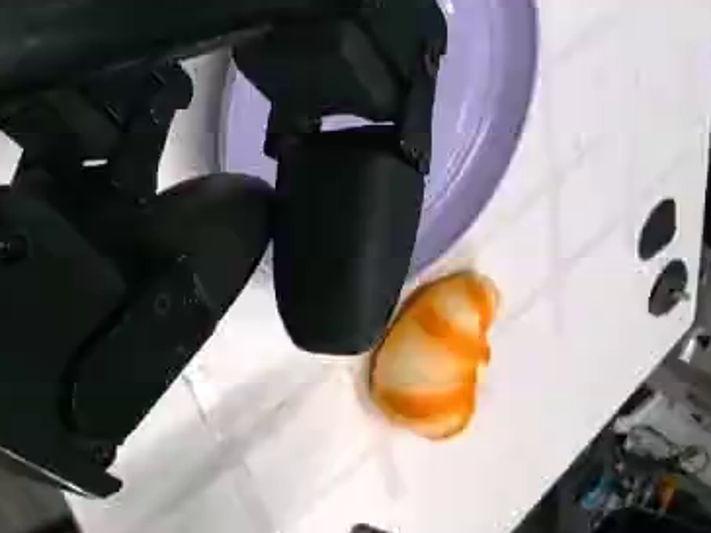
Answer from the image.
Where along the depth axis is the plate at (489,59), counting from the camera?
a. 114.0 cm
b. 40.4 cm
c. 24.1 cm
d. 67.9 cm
b
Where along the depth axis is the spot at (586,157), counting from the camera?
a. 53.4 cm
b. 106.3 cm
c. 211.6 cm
a
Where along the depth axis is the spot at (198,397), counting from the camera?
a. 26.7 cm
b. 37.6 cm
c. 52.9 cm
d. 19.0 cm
b
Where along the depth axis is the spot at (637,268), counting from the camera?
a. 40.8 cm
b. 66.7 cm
b
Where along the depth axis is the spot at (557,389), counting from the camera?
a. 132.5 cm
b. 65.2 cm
b
